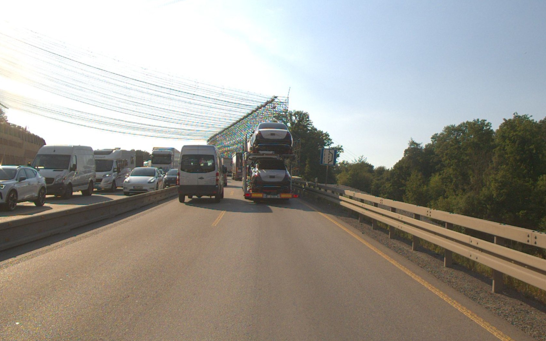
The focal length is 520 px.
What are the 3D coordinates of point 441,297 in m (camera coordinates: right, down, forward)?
(2.11, 1.51, 6.49)

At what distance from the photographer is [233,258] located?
9.35m

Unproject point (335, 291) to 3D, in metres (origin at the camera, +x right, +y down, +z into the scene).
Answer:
(0.82, 1.53, 6.88)

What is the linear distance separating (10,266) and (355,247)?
6.32 m

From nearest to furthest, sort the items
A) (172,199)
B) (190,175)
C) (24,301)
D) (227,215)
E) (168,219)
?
(24,301), (168,219), (227,215), (190,175), (172,199)

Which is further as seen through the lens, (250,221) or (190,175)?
(190,175)

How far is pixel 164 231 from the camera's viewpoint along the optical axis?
1311 cm

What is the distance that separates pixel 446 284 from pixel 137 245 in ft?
20.1

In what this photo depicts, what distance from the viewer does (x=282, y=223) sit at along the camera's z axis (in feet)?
50.9

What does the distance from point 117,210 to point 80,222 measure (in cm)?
367

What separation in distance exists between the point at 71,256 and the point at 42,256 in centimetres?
48

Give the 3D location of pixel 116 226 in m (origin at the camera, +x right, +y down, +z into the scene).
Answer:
(-4.19, 1.44, 14.04)

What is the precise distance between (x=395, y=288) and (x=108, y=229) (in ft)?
28.9

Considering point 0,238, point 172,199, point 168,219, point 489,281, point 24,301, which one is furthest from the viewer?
point 172,199

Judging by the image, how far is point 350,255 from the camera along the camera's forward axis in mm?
9751

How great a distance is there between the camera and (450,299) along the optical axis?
644 cm

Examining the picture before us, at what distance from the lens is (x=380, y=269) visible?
27.5 feet

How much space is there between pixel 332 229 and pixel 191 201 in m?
13.1

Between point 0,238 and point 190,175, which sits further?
point 190,175

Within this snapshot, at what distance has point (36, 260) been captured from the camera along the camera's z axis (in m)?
8.84

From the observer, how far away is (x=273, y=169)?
2448 centimetres

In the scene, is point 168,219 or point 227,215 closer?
point 168,219

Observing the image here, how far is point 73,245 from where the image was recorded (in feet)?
35.0
